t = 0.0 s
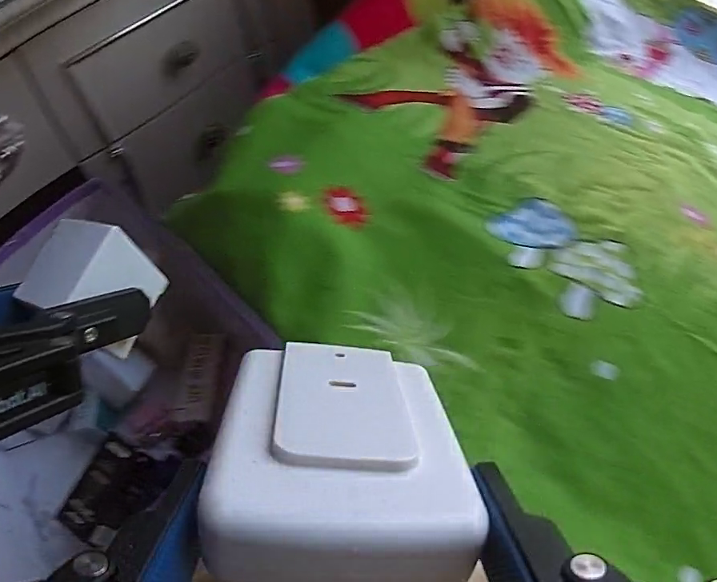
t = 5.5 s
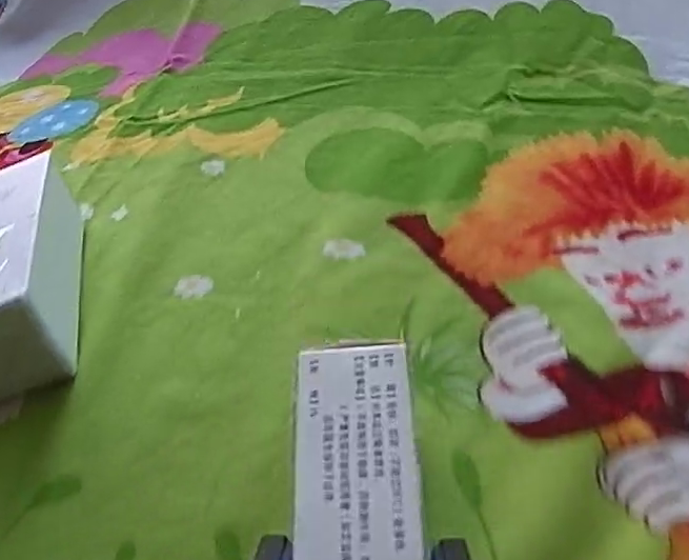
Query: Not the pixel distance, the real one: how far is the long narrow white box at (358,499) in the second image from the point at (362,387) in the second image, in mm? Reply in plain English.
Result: It comes to 26 mm.
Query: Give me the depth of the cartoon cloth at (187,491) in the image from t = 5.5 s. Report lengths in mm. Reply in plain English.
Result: About 155 mm.
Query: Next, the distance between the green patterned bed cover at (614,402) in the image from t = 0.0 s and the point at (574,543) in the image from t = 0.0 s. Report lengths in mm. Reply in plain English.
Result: roughly 73 mm
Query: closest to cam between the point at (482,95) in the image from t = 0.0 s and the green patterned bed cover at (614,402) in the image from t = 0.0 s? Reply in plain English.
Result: Closer: the green patterned bed cover at (614,402) in the image from t = 0.0 s
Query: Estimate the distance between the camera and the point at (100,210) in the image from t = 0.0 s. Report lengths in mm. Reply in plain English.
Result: Depth: 415 mm.
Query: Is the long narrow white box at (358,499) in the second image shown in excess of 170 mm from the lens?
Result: No.
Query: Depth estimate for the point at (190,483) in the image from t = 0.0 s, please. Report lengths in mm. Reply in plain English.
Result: That's 97 mm.
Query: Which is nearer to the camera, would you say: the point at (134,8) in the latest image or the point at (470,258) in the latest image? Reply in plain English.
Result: The point at (470,258) in the latest image is nearer.
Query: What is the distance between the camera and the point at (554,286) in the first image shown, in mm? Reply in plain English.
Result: Somewhere near 259 mm.
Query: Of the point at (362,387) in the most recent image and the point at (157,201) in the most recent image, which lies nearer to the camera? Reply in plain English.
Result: It looks like the point at (362,387) in the most recent image is nearer.
